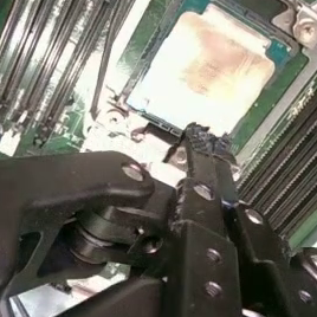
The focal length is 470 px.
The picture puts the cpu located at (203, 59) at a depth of 7 inches.
